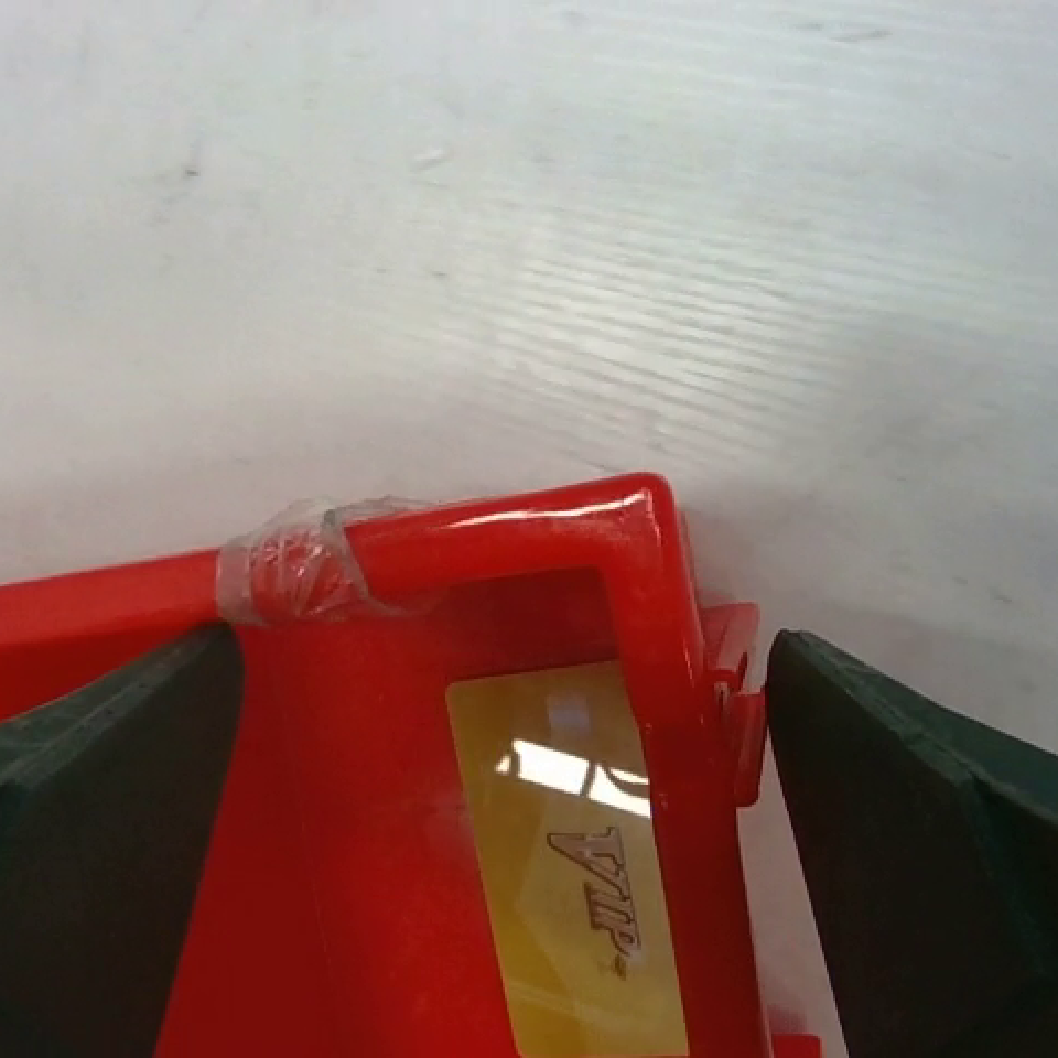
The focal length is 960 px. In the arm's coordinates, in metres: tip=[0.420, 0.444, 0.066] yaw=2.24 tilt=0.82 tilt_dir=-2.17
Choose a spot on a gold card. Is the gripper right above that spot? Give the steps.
Gold card: at (549, 748)
Where the gripper would land: (570, 598)
Offset right in the image: about -0.004 m
Offset up in the image: about -0.031 m
Image right, in the arm's axes = (cos(yaw), sin(yaw)) = (cos(2.24), sin(2.24)) = (-0.620, 0.784)
Image up, in the arm's axes = (-sin(yaw), cos(yaw)) = (-0.784, -0.620)
Move = offset right * image right + offset up * image up = -0.004 * (-0.620, 0.784) + (-0.031) * (-0.784, -0.620) = (0.027, 0.016) m
Target = tip + move = (0.420, 0.444) + (0.027, 0.016) = (0.447, 0.460) m
Length of the move = sqrt(0.027^2 + 0.016^2) = 0.031 m
Lined up (within 0.02 m)? 0.031 >= 0.02, so no
